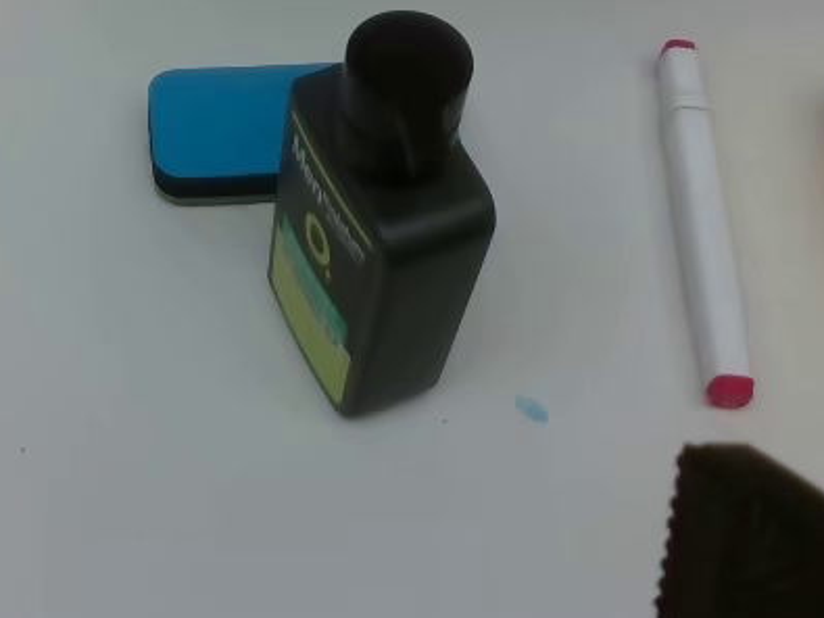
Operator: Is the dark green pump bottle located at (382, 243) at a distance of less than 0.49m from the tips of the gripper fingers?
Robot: yes
